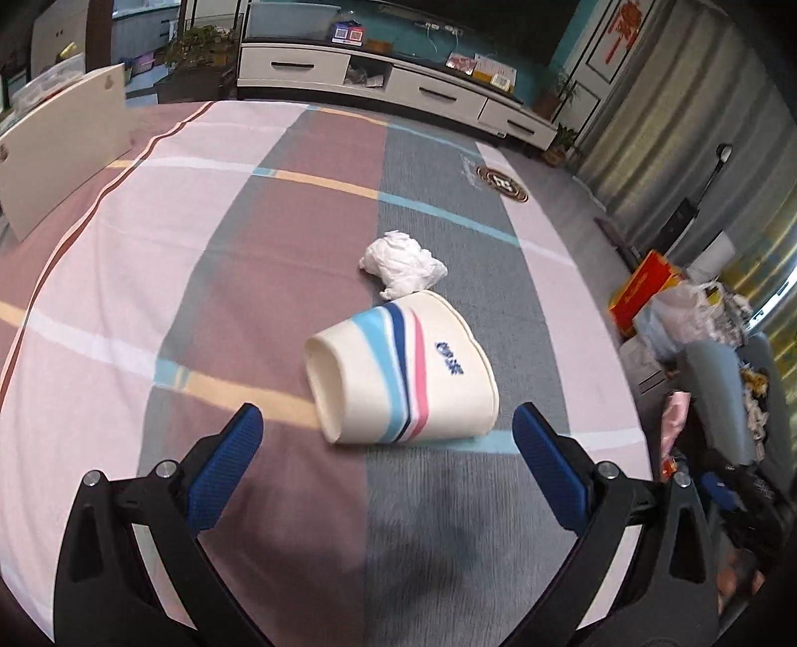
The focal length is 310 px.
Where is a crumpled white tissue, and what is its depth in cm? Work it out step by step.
Position in the image: (402, 267)
Opposite edges: (380, 237), (420, 290)
Span in the image = sqrt((420 - 380)**2 + (290 - 237)**2) = 66 px
Physical span ~ 4.1 cm
Distance from the camera = focal length * physical span / span in the image = 310 * 4.1 / 66 = 19.3 cm
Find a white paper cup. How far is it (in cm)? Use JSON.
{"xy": [404, 374], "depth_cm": 13.3}
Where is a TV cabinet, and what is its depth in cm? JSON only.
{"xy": [389, 85], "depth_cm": 133.9}
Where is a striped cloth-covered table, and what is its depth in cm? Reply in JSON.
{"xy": [249, 249], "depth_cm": 19.5}
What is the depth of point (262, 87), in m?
1.24
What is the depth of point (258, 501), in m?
0.12
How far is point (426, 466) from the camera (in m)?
0.15
